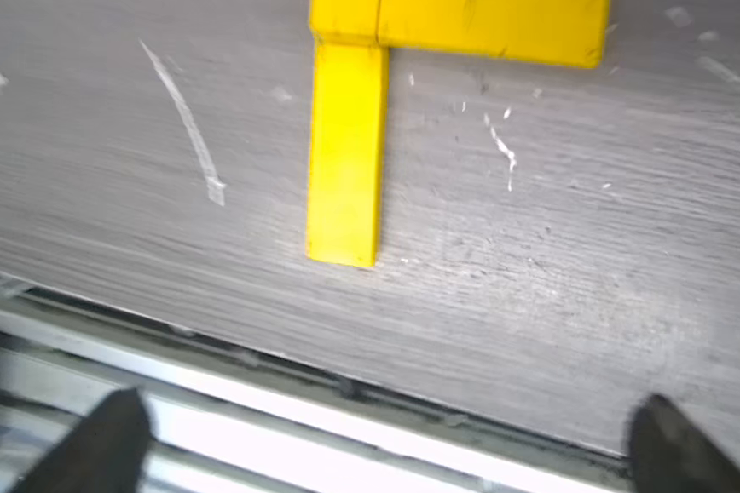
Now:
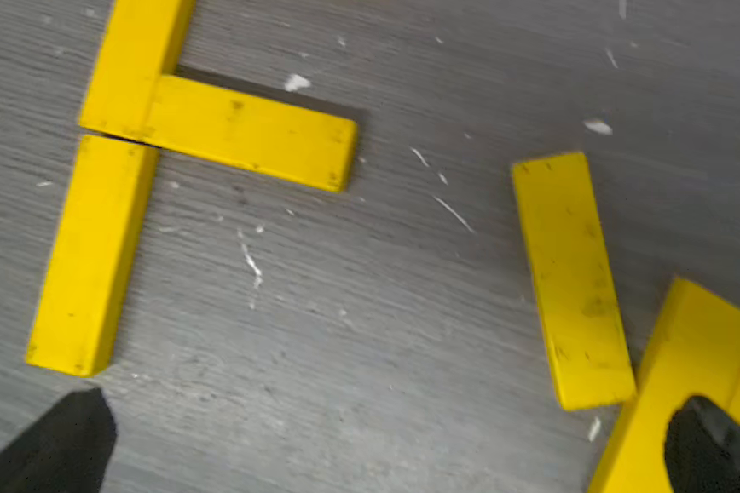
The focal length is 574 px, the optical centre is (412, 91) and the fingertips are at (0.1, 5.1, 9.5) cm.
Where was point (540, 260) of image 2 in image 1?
out of view
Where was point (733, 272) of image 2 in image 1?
out of view
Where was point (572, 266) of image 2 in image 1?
out of view
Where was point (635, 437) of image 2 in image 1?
out of view
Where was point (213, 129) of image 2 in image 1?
[450, 19]
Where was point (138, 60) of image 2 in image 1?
out of view
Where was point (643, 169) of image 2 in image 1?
out of view
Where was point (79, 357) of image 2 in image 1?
[356, 248]
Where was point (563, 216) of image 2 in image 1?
out of view
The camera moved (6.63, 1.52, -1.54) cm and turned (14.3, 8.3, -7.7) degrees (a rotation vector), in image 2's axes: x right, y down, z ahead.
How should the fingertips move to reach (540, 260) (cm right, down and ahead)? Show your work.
Match in image 1: out of view, so can't triangulate
Depth ≈ 22.6 cm
Right of the camera ≈ 5.1 cm
Down from the camera ≈ 6.2 cm
From the fingertips = (right, down, depth) - fingertips = (5.1, 6.2, 22.6) - (0.1, 5.1, 9.5) = (5.0, 1.1, 13.1) cm
Between the fingers? no
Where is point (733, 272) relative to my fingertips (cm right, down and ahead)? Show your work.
Match in image 1: out of view, so can't triangulate
Depth ≈ 23.3 cm
Right of the camera ≈ 13.1 cm
Down from the camera ≈ 6.9 cm
From the fingertips = (right, down, depth) - fingertips = (13.1, 6.9, 23.3) - (0.1, 5.1, 9.5) = (13.0, 1.8, 13.8) cm
Between the fingers? no
